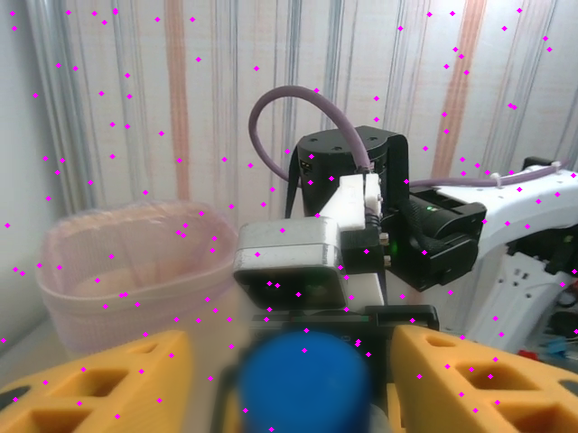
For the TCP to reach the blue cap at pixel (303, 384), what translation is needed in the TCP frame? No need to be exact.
0 cm to the right, 0 cm down and 1 cm back
